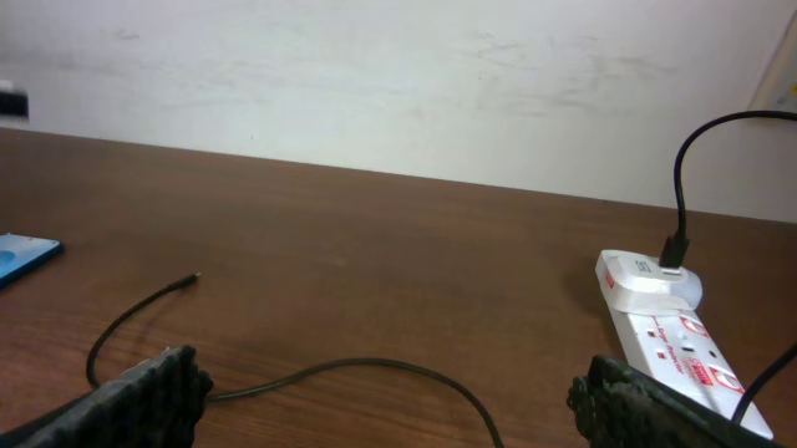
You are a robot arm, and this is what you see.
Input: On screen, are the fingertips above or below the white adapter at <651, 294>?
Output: below
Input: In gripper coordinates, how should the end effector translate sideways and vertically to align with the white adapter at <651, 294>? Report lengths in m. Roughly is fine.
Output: right by 0.21 m / down by 0.12 m
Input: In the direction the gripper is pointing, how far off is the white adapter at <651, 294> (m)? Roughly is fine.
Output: 0.20 m
